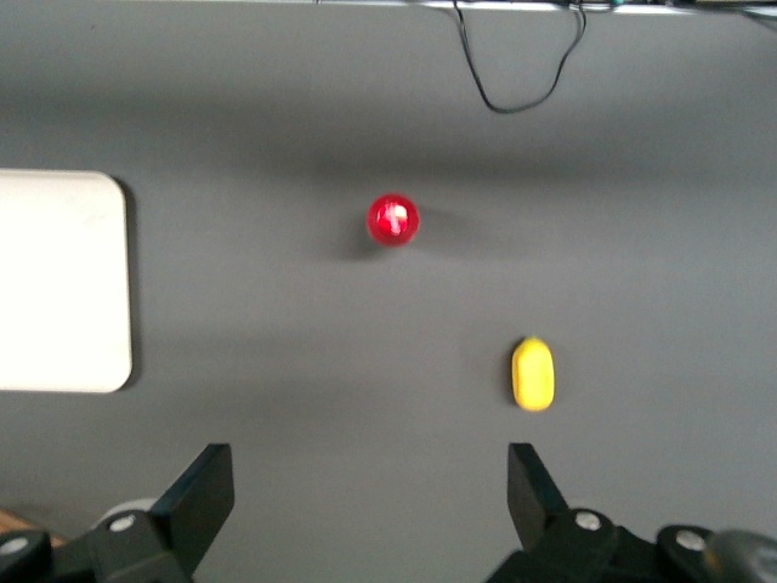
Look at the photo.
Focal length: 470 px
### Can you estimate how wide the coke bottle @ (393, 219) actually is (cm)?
Around 4.9 centimeters

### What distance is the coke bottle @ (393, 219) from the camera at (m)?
Around 0.406 meters

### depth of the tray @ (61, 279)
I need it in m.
Around 0.564 meters

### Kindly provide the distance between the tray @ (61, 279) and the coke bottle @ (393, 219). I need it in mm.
Around 437 millimeters

